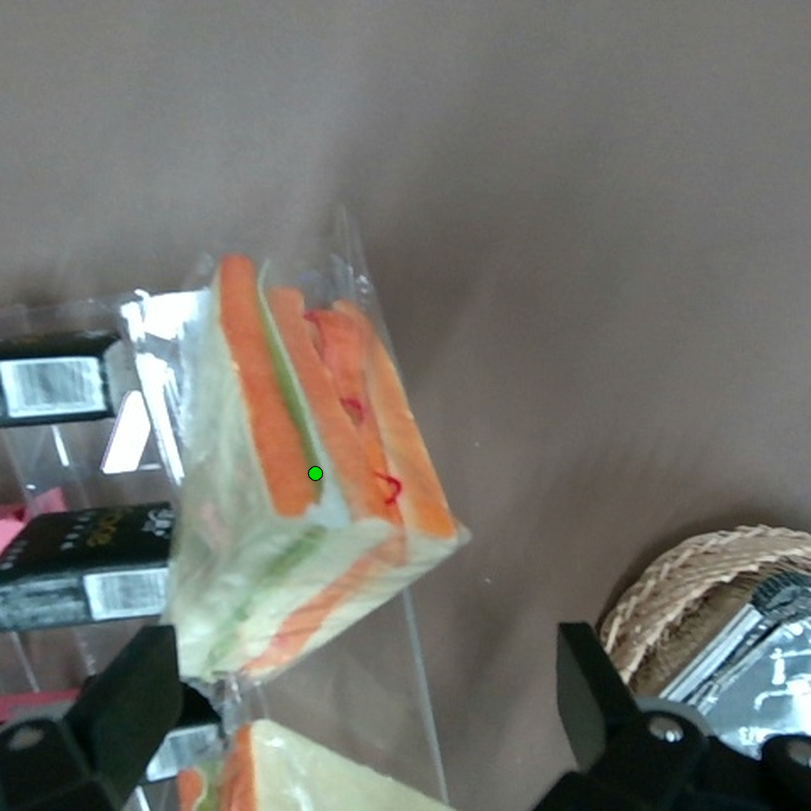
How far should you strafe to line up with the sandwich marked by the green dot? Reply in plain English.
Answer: From here, 0.011 m to the left.
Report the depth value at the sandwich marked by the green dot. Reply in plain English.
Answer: I'd say 0.139 m.
